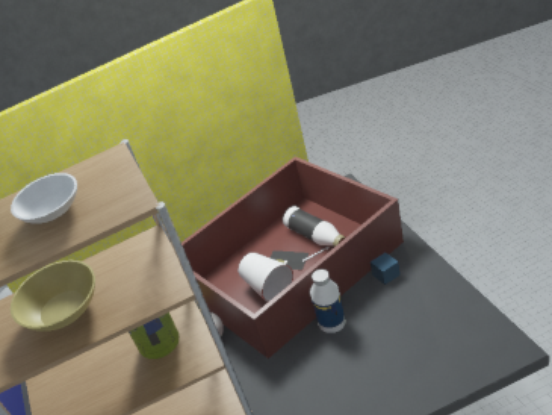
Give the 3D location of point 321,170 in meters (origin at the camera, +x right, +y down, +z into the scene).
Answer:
(0.097, -0.081, 1.531)

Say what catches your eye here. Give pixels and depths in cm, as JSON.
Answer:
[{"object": "cup", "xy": [257, 273], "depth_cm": 137.6}, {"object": "bottle", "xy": [327, 303], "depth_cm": 126.7}, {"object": "bowl", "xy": [53, 296], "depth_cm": 88.1}]

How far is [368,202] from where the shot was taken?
4.816ft

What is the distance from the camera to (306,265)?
1.48m

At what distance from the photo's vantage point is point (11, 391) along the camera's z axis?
128.5 cm

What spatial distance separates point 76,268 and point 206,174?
3.364 ft

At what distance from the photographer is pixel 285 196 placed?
160.8 centimetres

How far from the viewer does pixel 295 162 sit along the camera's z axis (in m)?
1.59

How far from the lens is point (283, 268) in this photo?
1419 millimetres

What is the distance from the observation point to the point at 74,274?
88.4 centimetres

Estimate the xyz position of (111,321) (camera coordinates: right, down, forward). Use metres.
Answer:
(-0.212, 0.146, 0.825)

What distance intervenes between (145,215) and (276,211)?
876mm

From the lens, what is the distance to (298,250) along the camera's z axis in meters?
1.52
